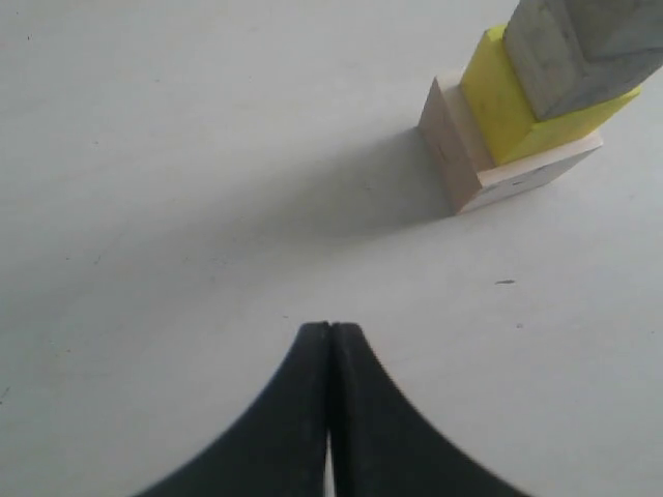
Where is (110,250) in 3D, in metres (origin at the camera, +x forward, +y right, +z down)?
(0.396, -0.169, 0.019)

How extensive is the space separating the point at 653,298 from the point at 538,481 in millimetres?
154

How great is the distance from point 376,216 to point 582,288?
0.519 ft

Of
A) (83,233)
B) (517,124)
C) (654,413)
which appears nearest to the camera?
(517,124)

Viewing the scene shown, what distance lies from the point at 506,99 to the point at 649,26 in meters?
0.087

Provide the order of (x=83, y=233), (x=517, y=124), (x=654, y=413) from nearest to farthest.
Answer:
1. (x=517, y=124)
2. (x=654, y=413)
3. (x=83, y=233)

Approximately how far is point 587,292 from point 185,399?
0.988 ft

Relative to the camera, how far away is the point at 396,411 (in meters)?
0.080

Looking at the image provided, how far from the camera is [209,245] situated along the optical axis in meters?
0.393

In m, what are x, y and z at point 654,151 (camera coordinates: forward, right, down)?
(0.395, 0.249, -0.057)

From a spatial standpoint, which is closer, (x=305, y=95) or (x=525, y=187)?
(x=525, y=187)

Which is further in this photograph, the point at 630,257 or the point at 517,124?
the point at 630,257

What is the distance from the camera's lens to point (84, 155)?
413mm

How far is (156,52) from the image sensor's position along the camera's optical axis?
0.431 metres

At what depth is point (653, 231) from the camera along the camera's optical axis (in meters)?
0.382

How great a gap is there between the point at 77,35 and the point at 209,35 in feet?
0.372

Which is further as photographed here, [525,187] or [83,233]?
[83,233]

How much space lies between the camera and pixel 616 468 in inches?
13.72

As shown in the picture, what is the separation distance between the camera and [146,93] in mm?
423

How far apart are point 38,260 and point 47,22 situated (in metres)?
0.207

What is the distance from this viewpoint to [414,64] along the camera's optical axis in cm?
41.9

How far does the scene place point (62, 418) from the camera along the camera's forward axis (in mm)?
371

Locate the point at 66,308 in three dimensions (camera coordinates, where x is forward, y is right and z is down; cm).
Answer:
(38.8, -19.8, 6.2)
